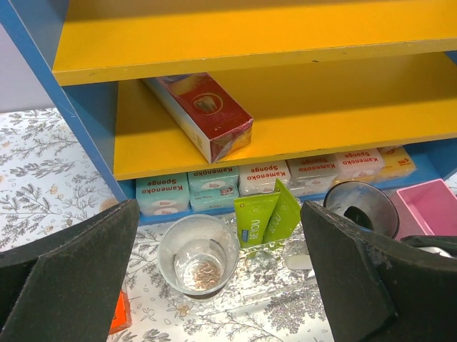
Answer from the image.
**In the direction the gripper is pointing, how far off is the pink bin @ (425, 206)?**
14.8 cm.

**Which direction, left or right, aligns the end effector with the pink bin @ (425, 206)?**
Right.

